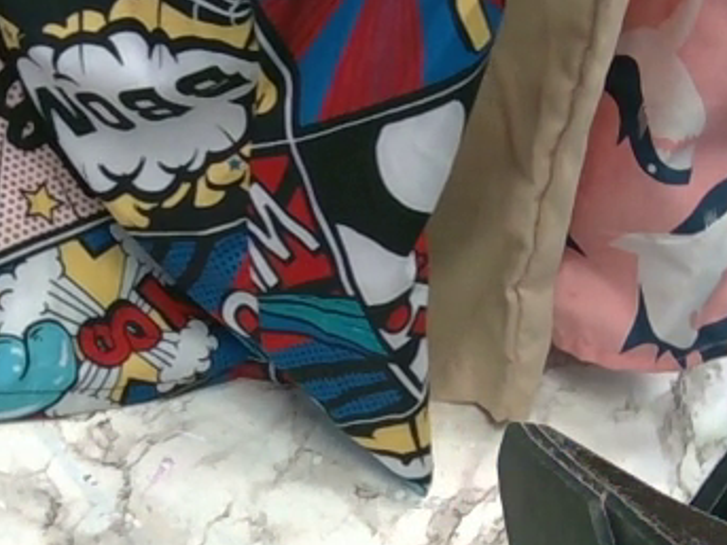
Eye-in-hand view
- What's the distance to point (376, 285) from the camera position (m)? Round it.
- 0.37 meters
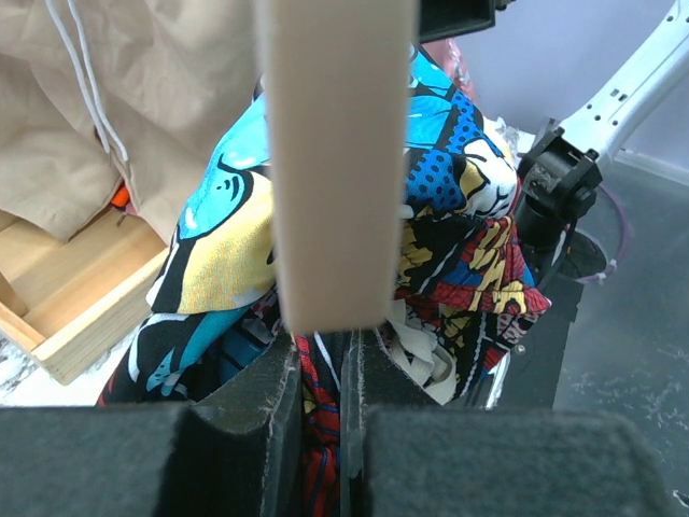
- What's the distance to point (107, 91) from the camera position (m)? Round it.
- 0.46 meters
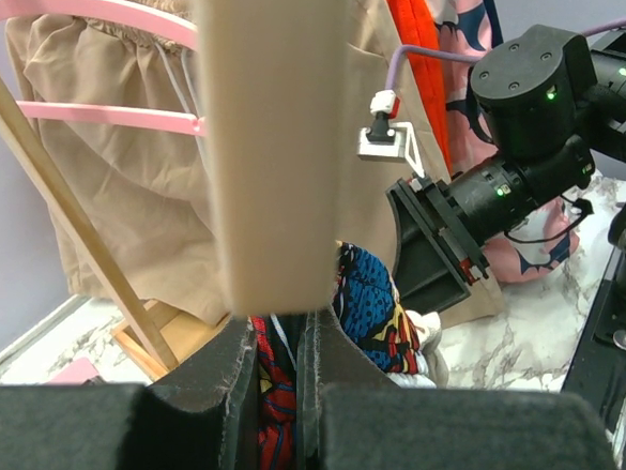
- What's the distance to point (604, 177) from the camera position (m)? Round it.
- 0.79 meters
